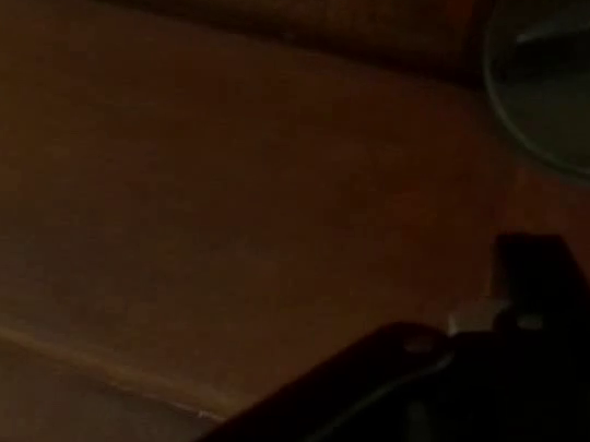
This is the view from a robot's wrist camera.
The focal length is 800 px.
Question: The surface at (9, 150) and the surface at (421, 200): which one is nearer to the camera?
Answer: The surface at (421, 200)

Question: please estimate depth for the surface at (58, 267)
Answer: ~0.230 m

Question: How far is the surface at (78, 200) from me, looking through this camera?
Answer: ~0.231 m

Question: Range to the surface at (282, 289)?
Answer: ~0.213 m

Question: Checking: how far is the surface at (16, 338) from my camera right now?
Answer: ~0.232 m

